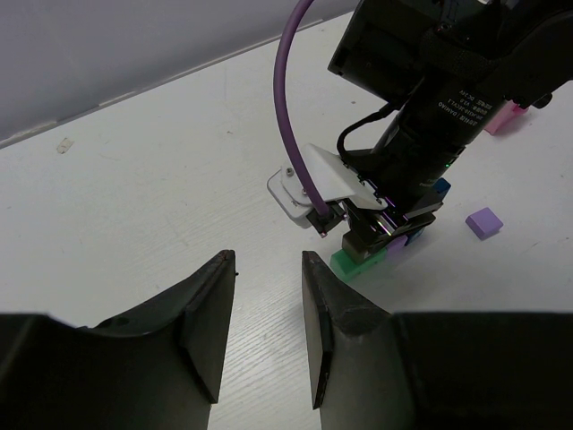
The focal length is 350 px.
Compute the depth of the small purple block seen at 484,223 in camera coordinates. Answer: 43.2 centimetres
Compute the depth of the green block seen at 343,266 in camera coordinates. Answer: 39.8 centimetres
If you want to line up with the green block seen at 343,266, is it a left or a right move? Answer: right
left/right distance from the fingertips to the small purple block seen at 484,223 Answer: right: 25.8 centimetres
